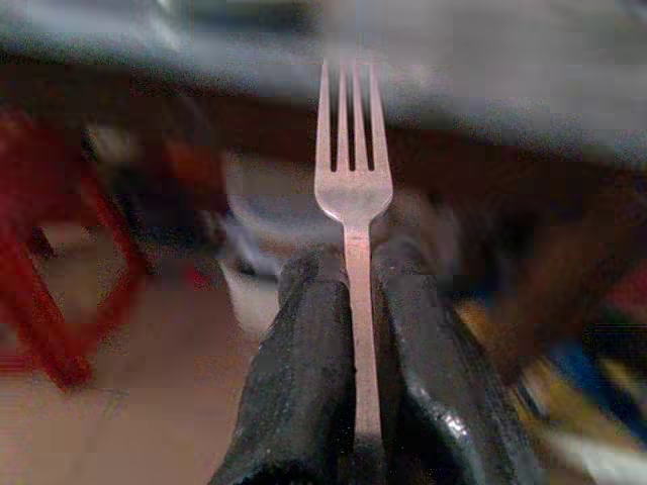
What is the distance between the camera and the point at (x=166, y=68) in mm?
Approximately 256 mm.
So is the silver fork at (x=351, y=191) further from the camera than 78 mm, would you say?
Yes.
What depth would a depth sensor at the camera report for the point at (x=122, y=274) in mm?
Approximately 881 mm.
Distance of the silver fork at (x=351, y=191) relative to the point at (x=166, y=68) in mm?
Approximately 198 mm.
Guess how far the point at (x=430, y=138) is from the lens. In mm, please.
Approximately 263 mm.
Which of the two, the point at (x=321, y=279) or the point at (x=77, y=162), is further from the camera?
The point at (x=77, y=162).
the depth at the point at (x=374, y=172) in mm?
Approximately 123 mm.
